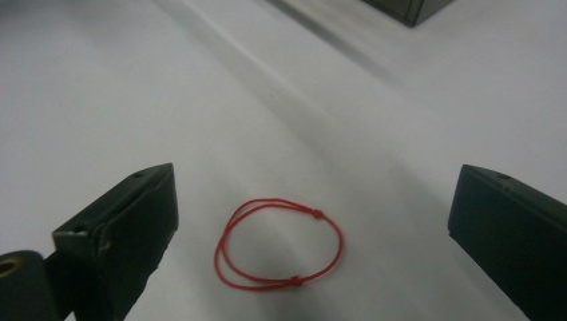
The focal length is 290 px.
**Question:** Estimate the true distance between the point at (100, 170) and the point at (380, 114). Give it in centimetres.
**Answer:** 16.5

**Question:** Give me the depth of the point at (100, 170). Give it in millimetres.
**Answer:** 165

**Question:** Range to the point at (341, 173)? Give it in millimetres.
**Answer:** 154

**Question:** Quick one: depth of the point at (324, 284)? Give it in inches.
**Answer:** 5.1

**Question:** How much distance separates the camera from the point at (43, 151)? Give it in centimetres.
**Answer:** 17.4

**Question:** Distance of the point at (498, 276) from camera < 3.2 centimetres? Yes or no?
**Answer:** no

